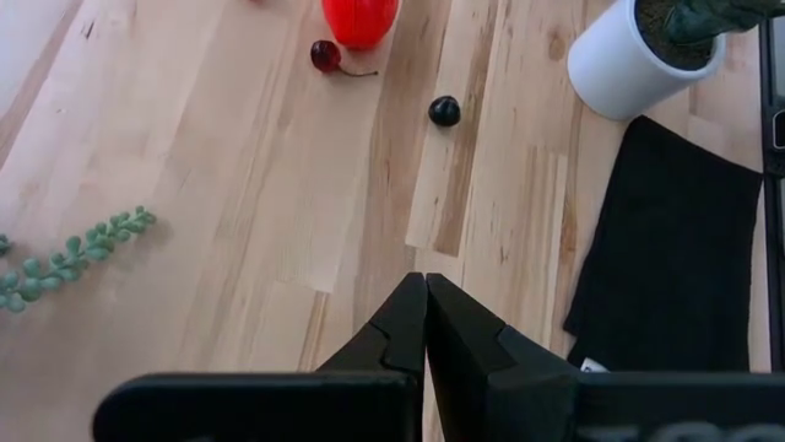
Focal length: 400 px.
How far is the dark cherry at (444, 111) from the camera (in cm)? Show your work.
Physical size ≈ 2.5 cm
Edges: (428, 111), (460, 111)
Size in the image = 460 - 428 = 32 px
Distance = focal length × physical size / size in the image = 400 × 2.5 / 32 = 31.2 cm
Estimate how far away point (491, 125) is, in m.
0.342
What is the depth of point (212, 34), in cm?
29.9
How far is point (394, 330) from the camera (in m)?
0.071
